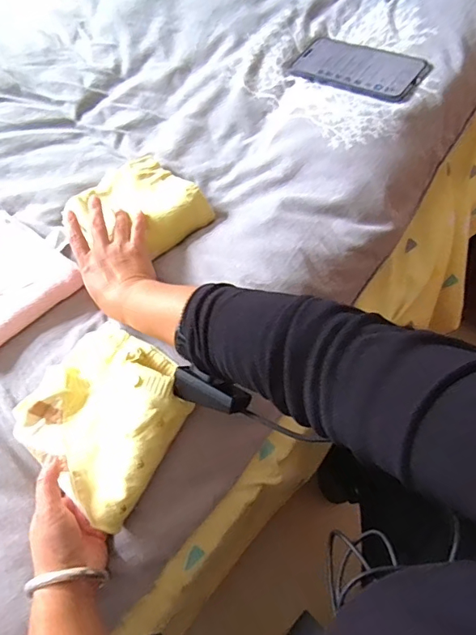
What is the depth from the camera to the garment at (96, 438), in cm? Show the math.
Edges: (177, 365), (60, 487)
Physical span across the view ≈ 16.3 cm
Span in pixels = √((177 − 60)² + (487 − 365)²) = 169 px
Focal length ≈ 470 px
Depth = focal length × physical span ÷ span in pixels = 470 × 16.3 ÷ 169 = 45.3 cm
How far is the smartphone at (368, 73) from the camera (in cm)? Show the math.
Edges: (298, 56), (419, 83)
Physical span across the view ≈ 16.0 cm
Span in pixels = √((419 − 298)² + (83 − 56)²) = 124 px
Depth = focal length × physical span ÷ span in pixels = 470 × 16.0 ÷ 124 = 60.6 cm
